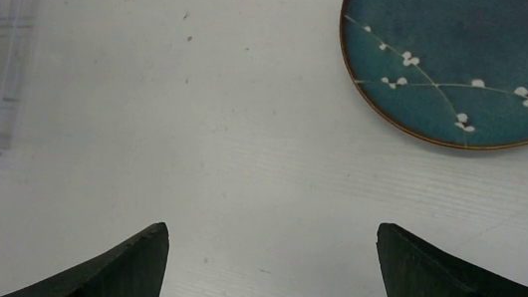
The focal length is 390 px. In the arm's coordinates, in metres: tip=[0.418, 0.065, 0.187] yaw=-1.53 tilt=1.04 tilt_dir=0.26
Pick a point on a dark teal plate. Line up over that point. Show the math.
Dark teal plate: at (470, 40)
Going straight down, the gripper lands at: (355, 234)
Offset right in the picture: about 0.099 m
Offset up in the picture: about 0.151 m
Picture right, in the arm's axes = (cos(yaw), sin(yaw)) = (cos(-1.53), sin(-1.53)) = (0.041, -0.999)
Picture up, in the arm's axes = (-sin(yaw), cos(yaw)) = (0.999, 0.041)
Move = offset right * picture right + offset up * picture up = 0.099 * (0.041, -0.999) + 0.151 * (0.999, 0.041) = (0.155, -0.093) m
New position = tip + move = (0.418, 0.065) + (0.155, -0.093) = (0.573, -0.028) m
Distance to move = sqrt(0.155^2 + (-0.093)^2) = 0.181 m
Lined up before moving (within 0.02 m)? 0.181 >= 0.02, so no
